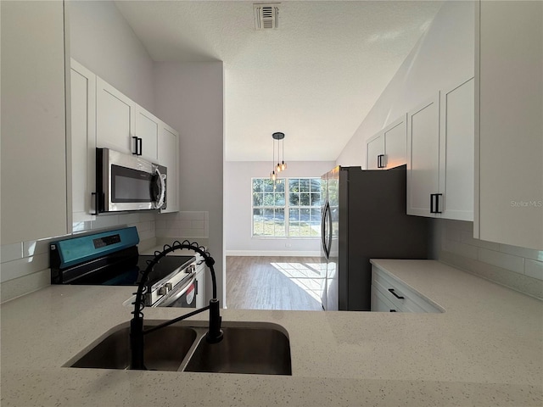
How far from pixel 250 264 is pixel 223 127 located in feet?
11.6

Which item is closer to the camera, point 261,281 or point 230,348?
point 230,348

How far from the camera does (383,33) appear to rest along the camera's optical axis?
7.23 feet

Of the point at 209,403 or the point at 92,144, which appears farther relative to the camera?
the point at 92,144

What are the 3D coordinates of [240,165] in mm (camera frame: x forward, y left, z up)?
(6246, 820, 1000)

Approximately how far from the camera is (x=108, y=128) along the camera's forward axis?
4.98 ft

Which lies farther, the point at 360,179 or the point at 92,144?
the point at 360,179

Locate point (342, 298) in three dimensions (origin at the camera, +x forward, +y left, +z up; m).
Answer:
(2.09, -0.63, -0.84)

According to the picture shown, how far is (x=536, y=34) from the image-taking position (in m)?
0.68

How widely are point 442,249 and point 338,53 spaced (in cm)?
215

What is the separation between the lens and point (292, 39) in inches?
90.2

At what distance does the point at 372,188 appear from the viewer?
6.72 ft

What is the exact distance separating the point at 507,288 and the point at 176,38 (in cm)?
322

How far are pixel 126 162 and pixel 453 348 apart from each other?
1937 mm

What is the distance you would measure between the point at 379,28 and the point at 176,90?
2116 mm

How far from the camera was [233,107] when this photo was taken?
143 inches

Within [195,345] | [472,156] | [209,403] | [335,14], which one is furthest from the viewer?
[335,14]

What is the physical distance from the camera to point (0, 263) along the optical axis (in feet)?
3.68

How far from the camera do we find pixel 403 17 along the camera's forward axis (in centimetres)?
204

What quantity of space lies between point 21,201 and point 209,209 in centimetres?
192

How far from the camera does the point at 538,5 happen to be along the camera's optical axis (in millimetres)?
677

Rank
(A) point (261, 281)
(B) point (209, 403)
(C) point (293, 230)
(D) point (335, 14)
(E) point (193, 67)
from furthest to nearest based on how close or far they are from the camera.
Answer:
(C) point (293, 230) > (A) point (261, 281) > (E) point (193, 67) > (D) point (335, 14) > (B) point (209, 403)

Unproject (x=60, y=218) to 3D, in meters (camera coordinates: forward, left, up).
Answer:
(0.76, 0.68, -0.05)
